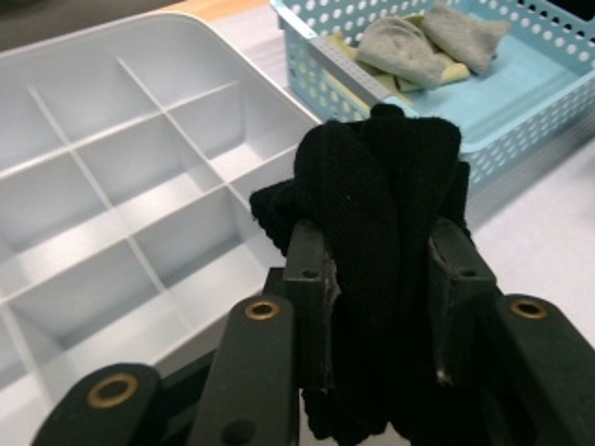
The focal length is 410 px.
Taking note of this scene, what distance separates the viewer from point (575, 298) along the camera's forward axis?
26.1 cm

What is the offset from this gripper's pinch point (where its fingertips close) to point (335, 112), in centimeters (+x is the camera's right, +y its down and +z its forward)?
(1.2, -9.8, 21.8)

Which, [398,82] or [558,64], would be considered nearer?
[398,82]

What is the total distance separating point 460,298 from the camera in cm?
7.2

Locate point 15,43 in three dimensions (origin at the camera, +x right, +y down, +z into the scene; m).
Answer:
(-0.948, -0.607, 1.442)

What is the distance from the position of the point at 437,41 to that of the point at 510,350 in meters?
0.41

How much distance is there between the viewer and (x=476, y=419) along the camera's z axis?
2.92 inches

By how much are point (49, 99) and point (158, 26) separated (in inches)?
3.75

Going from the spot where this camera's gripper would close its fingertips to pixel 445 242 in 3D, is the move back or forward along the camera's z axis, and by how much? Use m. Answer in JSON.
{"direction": "back", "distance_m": 0.028}

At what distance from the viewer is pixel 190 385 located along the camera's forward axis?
0.07 metres

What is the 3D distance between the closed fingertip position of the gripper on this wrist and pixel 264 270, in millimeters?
164

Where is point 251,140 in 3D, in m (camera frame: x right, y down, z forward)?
(-0.036, -0.067, 0.333)

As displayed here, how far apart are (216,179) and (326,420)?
18.9 cm

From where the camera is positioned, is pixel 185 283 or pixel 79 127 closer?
pixel 185 283

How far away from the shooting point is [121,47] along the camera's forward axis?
0.31 metres

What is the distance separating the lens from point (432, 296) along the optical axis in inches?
3.22

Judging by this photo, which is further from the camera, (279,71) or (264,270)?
(279,71)

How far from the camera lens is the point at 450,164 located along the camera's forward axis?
0.285 feet

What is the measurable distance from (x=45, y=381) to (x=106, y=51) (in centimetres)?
23.4

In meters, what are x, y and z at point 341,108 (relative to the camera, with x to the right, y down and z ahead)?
(0.035, -0.091, 0.321)

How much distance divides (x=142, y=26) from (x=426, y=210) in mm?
303

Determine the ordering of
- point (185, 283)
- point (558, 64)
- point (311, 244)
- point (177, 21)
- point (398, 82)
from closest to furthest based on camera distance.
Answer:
point (311, 244) → point (185, 283) → point (177, 21) → point (398, 82) → point (558, 64)

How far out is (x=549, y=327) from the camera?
0.06 meters

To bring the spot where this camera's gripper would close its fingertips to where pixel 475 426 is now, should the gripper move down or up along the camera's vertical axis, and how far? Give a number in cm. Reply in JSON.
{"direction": "down", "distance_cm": 3.1}

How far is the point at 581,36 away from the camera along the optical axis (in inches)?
15.57

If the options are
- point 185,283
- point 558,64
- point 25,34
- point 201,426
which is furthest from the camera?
point 25,34

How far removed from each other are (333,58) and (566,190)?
219 mm
